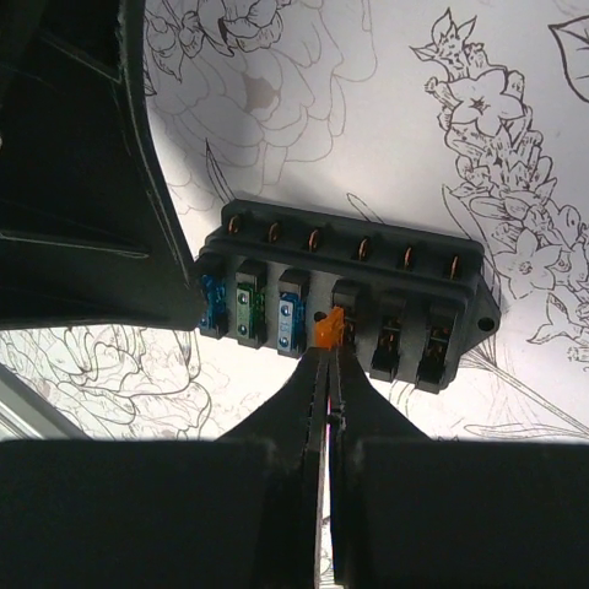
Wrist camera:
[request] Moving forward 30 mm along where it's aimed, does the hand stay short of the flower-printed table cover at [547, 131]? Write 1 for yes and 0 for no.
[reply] 1
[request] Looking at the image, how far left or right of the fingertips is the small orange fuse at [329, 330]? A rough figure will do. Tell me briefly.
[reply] From here, 4 mm right.
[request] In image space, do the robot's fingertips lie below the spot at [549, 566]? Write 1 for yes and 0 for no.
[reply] 0.
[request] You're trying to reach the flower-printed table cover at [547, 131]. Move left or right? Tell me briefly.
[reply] The flower-printed table cover at [547, 131]? right.
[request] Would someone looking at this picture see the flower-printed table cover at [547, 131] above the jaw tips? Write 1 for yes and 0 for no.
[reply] 1.
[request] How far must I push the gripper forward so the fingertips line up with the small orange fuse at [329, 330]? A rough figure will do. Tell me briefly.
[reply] Roughly 6 mm ahead of the tips.
